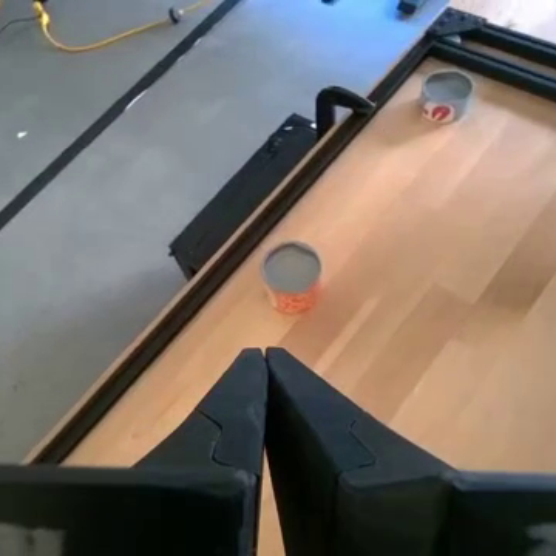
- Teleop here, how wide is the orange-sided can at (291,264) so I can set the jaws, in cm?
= 6.0
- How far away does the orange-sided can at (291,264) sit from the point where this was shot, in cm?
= 54.9
